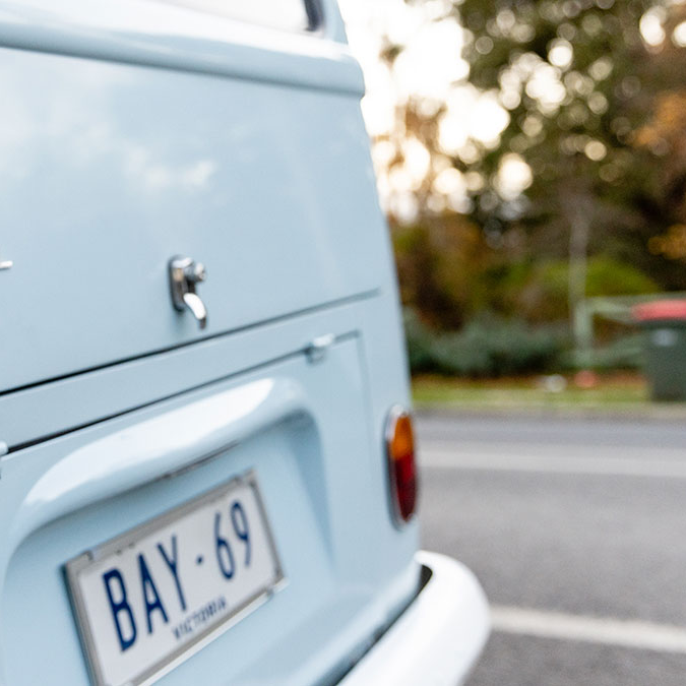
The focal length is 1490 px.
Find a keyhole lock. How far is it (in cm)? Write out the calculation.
Position in the image: (188, 287)
Edge pixels: (179, 255), (200, 327)
Apparent span = sqrt((200 - 179)**2 + (327 - 255)**2) = 75 px
Physical span ~ 7.4 cm
Distance from the camera = focal length * physical span / apparent span = 1490 * 7.4 / 75 = 147.0 cm
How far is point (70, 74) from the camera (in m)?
1.432
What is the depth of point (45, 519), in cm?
140.9
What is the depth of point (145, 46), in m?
1.471
